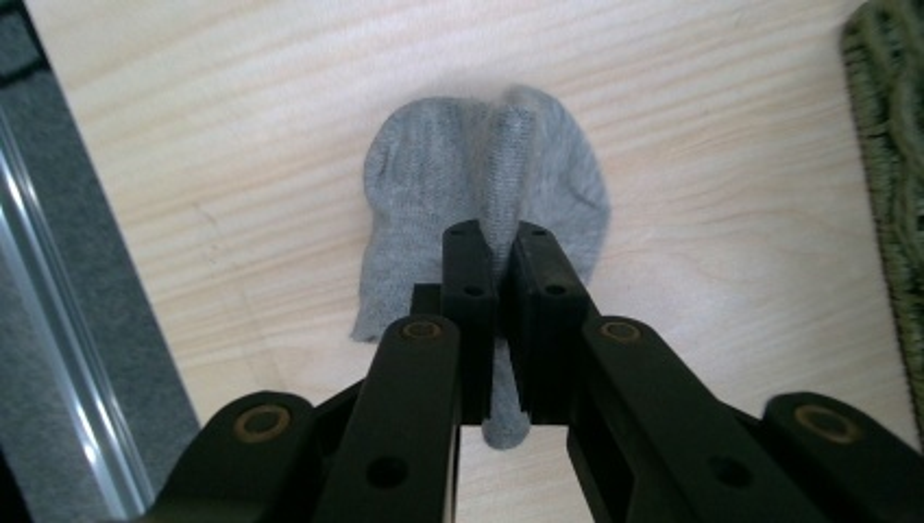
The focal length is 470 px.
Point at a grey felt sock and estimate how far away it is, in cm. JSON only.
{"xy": [436, 155], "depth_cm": 13.9}
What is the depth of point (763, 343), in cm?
15.7
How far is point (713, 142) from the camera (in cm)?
14.8
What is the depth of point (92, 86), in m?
0.16
